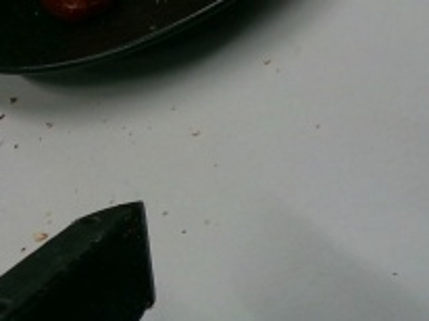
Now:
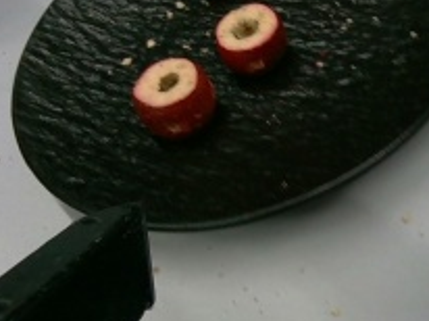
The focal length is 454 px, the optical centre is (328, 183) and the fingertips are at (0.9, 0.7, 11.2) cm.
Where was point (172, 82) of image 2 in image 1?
out of view
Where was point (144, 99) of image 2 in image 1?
out of view
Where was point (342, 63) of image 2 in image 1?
out of view
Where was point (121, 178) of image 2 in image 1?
[21, 47]
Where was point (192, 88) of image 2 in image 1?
out of view
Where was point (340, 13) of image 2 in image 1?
out of view
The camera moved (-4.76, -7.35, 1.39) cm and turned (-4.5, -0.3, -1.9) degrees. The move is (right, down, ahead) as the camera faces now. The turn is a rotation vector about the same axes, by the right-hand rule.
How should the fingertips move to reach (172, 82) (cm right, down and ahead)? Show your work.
Same point in image 1: out of view, so can't triangulate
Depth ≈ 17.6 cm
Right of the camera = (x - centre x) × depth / focal length = (172 - 328) × 17.6 / 454 = -6.0 cm
Down from the camera = (y - centre y) × depth / focal length = (82 - 183) × 17.6 / 454 = -3.9 cm
From the fingertips = (right, down, depth) - fingertips = (-6.0, -3.9, 17.6) - (0.9, 0.7, 11.2) = (-6.9, -4.6, 6.4) cm
Would closing now pinch that exact spot? no
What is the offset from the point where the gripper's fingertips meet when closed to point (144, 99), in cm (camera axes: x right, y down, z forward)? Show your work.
Same point in image 1: out of view, so can't triangulate
Depth ≈ 16.8 cm
Right of the camera = (x - centre x) × depth / focal length = (144 - 328) × 16.8 / 454 = -6.8 cm
Down from the camera = (y - centre y) × depth / focal length = (99 - 183) × 16.8 / 454 = -3.1 cm
From the fingertips = (right, down, depth) - fingertips = (-6.8, -3.1, 16.8) - (0.9, 0.7, 11.2) = (-7.7, -3.8, 5.6) cm
Would closing now pinch that exact spot? no
